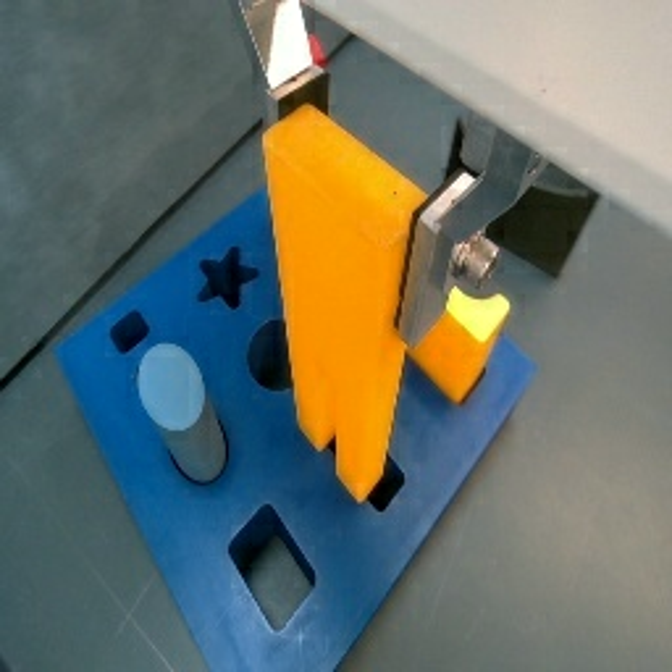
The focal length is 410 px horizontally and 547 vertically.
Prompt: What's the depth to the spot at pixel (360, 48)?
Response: 538 millimeters

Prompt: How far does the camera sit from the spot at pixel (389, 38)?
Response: 77 millimeters

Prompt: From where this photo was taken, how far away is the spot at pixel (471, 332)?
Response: 220 millimeters

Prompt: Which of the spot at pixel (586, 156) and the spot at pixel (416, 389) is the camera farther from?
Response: the spot at pixel (416, 389)

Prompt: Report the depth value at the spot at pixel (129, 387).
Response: 262 millimeters

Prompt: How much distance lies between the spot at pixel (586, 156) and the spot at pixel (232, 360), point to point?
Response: 236 millimeters

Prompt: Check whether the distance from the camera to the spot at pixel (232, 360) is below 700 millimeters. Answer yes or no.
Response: yes

